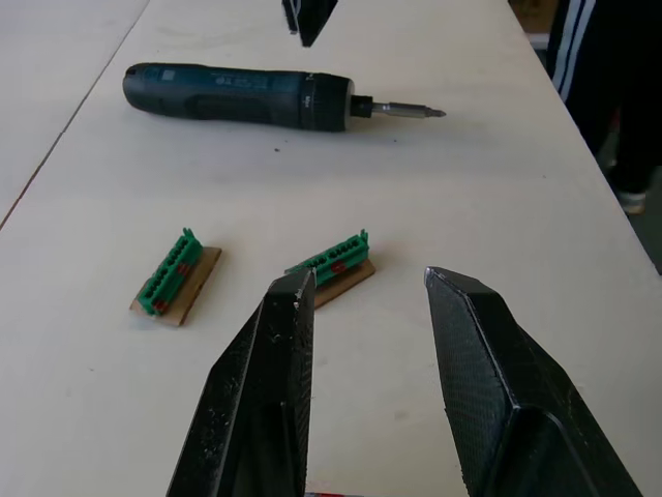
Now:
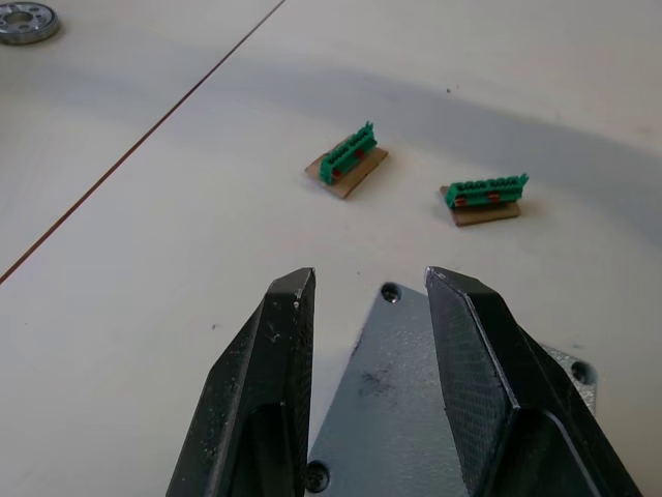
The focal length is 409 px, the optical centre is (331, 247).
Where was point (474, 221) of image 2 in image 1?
[327, 299]
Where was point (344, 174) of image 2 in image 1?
[171, 299]
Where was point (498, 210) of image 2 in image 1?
[350, 276]
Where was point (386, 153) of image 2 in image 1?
[219, 251]
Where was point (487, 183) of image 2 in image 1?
[326, 256]
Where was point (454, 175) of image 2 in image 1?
[298, 249]
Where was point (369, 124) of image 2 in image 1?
[187, 230]
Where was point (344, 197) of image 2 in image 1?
[181, 323]
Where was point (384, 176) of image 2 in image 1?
[222, 279]
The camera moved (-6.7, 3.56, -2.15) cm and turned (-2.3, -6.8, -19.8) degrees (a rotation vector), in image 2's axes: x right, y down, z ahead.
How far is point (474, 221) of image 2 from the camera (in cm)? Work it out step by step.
Match in image 1: (327, 299)
Lens distortion: small
Without the rotation = (327, 299) rotated by (2.3, 6.8, 19.8) degrees = (360, 287)
Disparity in x = 360 - 474 = -114 px
Pixels from centre = 360 - 331 = 29 px
Depth = (focal length * move right - pixels from centre * move ahead) / disparity = (409 * (-6.7) - 29 * (-2.15)) / (-114) = (-2740.3 - (-62.35)) / (-114) = -2677.95 / (-114) = 23.5 cm
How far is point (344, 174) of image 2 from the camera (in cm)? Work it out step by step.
Match in image 1: (171, 299)
Lens distortion: small
Without the rotation = (171, 299) rotated by (2.3, 6.8, 19.8) degrees = (219, 234)
Disparity in x = 219 - 344 = -125 px
Pixels from centre = 219 - 331 = -112 px
Depth = (focal length * move right - pixels from centre * move ahead) / disparity = (409 * (-6.7) - (-112) * (-2.15)) / (-125) = (-2740.3 - 240.8) / (-125) = -2981.1 / (-125) = 23.8 cm
